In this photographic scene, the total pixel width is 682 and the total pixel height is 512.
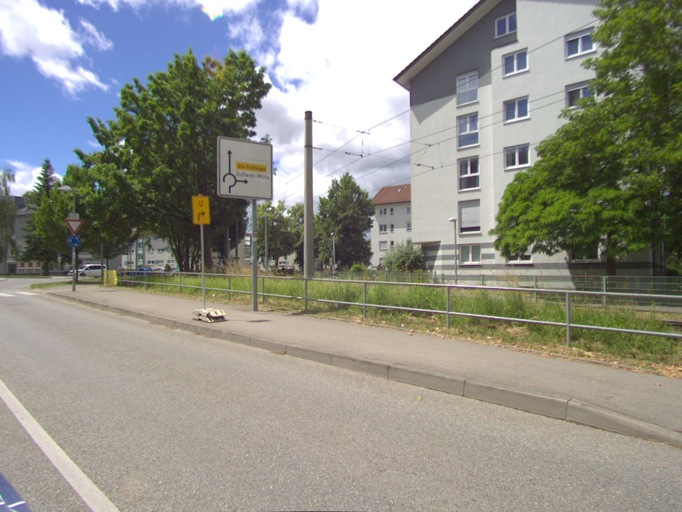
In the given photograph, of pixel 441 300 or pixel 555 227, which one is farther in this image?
pixel 555 227

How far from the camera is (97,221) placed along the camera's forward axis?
76.7 ft

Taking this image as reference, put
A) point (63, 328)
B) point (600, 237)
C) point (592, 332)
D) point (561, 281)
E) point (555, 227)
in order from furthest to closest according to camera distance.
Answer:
point (561, 281) → point (555, 227) → point (600, 237) → point (63, 328) → point (592, 332)

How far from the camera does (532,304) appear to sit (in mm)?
7883

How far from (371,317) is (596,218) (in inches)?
449

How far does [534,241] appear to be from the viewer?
17534 millimetres

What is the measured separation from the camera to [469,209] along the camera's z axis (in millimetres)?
27437

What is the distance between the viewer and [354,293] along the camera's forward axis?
1120 cm

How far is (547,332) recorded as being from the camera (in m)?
7.92

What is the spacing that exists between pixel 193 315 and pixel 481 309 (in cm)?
670

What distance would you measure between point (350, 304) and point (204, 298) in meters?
7.25

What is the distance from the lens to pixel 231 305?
1265 centimetres

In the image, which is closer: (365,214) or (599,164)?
(599,164)

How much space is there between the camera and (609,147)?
731 inches

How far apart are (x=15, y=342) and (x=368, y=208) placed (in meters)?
56.2

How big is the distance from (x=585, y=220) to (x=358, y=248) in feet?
117

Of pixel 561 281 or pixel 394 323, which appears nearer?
pixel 394 323

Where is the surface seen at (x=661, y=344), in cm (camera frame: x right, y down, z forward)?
(472, 127, 654)

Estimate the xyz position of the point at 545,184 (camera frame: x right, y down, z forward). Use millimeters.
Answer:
(8657, -2929, 18498)

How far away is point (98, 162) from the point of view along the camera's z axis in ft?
89.1

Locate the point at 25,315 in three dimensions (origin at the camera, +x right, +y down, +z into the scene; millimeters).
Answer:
(-9329, 1713, 12125)

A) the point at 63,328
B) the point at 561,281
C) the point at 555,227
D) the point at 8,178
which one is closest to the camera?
the point at 63,328

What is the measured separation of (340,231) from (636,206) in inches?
1466
